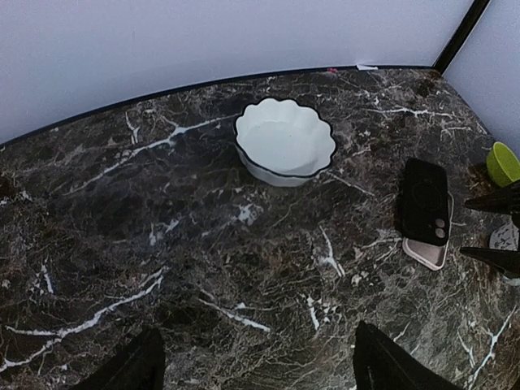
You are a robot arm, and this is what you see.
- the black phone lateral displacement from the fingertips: Right by 9.4 inches.
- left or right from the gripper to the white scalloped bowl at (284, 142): Right.
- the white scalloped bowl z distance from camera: 15.6 inches.
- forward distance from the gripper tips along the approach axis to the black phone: 9.5 inches.
